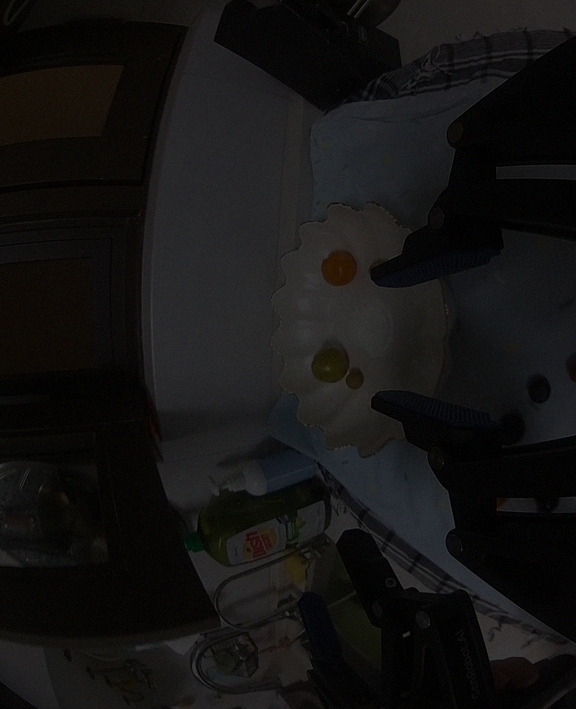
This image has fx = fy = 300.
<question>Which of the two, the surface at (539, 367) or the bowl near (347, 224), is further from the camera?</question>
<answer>bowl near (347, 224)</answer>
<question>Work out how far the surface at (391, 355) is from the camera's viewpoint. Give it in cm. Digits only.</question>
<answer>33.8</answer>
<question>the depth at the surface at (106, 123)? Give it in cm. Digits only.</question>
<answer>29.3</answer>
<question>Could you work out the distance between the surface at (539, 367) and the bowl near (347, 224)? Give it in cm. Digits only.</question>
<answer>25.4</answer>
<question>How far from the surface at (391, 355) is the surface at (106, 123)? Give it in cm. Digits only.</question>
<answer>53.1</answer>
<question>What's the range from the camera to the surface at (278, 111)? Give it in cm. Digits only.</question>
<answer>36.8</answer>
